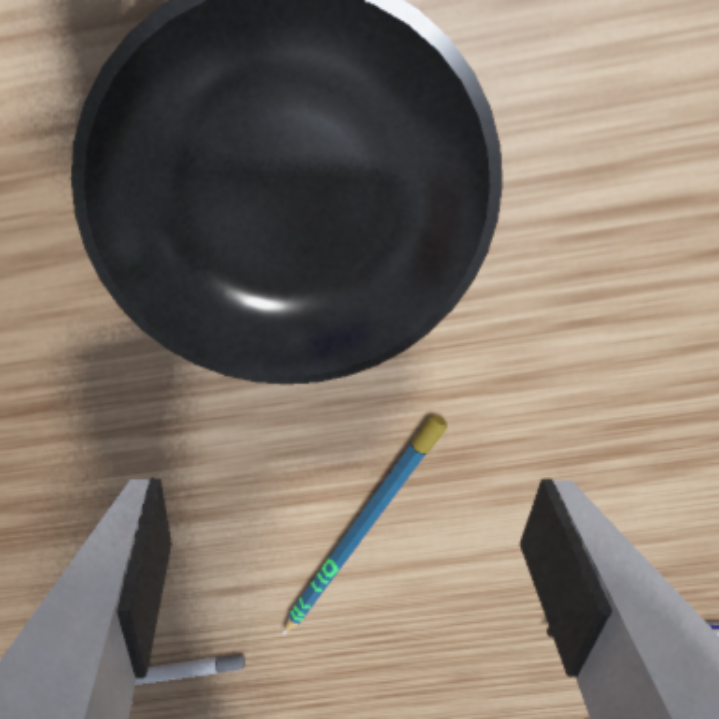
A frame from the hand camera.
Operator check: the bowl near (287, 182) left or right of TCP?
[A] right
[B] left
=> [B] left
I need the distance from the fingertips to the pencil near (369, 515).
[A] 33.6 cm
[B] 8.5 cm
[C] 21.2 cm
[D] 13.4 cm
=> [D] 13.4 cm
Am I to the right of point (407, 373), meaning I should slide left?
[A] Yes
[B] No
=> [B] No
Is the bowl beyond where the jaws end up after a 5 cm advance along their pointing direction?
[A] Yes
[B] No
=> [A] Yes
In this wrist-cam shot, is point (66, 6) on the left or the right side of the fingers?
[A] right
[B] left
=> [B] left
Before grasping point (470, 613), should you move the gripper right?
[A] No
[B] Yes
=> [B] Yes
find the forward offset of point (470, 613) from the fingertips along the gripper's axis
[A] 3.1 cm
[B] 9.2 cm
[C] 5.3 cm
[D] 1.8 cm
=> [B] 9.2 cm
